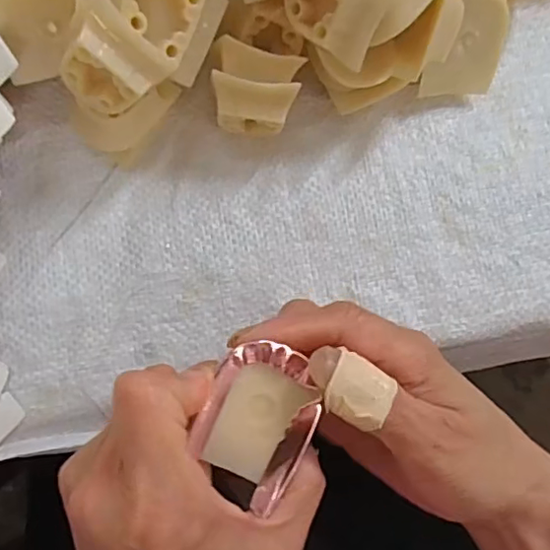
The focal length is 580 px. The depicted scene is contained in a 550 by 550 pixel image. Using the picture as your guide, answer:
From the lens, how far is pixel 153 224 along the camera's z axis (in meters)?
0.279

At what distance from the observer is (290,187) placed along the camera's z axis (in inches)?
11.46

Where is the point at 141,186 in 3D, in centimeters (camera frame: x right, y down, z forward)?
(-6.5, -4.2, 28.4)

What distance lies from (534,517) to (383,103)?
0.205 meters

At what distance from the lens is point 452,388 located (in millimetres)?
210

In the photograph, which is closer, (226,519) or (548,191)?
(226,519)

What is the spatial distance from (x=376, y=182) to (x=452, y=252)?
52mm

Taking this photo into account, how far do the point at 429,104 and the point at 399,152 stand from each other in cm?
3.1

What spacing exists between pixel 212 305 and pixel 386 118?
13.1cm

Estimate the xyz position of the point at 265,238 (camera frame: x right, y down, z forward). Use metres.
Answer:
(-0.005, -0.017, 0.284)

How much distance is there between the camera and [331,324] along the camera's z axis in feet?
0.673

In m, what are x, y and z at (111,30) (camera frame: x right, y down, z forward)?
(-0.061, -0.091, 0.222)

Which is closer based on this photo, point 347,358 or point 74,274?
point 347,358

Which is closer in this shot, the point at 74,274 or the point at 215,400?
the point at 215,400

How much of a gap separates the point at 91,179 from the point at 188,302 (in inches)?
3.01

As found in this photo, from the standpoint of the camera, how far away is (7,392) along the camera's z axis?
0.252 metres

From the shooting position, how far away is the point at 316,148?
11.72 inches

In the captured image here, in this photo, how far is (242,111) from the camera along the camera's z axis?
265mm

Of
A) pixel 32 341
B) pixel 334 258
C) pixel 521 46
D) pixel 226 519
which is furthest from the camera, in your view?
pixel 521 46

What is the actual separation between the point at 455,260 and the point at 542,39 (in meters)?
0.133

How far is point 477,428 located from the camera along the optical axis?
0.671 feet

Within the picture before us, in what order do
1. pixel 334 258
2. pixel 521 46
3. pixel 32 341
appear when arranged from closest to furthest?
pixel 32 341 < pixel 334 258 < pixel 521 46

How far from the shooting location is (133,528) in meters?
0.160
